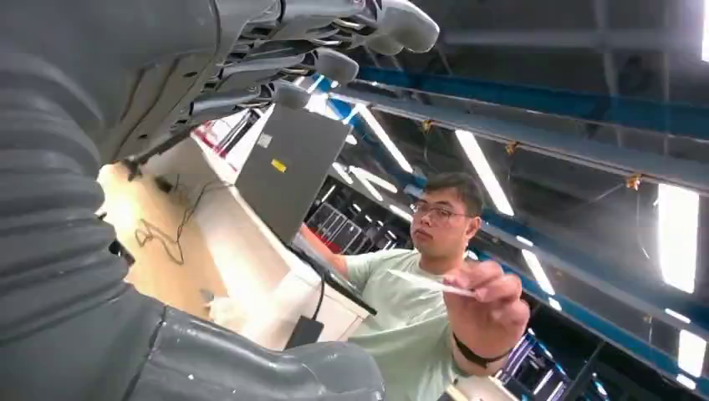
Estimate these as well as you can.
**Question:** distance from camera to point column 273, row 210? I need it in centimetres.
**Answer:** 71.7 cm

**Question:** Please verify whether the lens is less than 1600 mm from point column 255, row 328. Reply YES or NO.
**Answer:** YES

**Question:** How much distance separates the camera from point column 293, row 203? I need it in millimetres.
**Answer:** 685 mm

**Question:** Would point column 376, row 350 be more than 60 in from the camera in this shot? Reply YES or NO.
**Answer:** NO

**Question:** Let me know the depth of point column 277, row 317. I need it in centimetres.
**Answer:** 66.5 cm

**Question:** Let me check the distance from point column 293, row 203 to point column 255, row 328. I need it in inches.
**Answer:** 9.3 in

